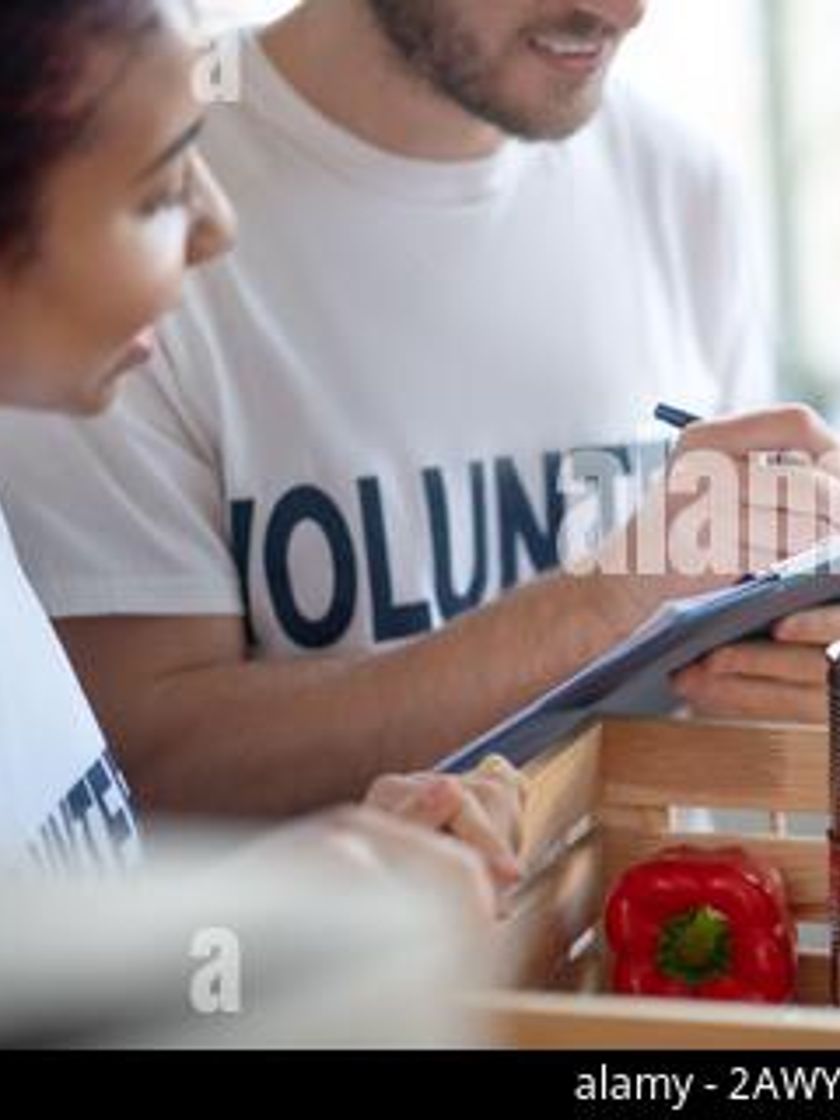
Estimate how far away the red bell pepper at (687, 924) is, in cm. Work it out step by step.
Opposite edges: (603, 927), (795, 927)
Actual size: about 8.9 cm
Size in pixels = 795 - 603 = 192 px
Focal length: about 2290 px
Distance from the camera = focal length * actual size / size in pixels = 2290 * 8.9 / 192 = 106.2 cm
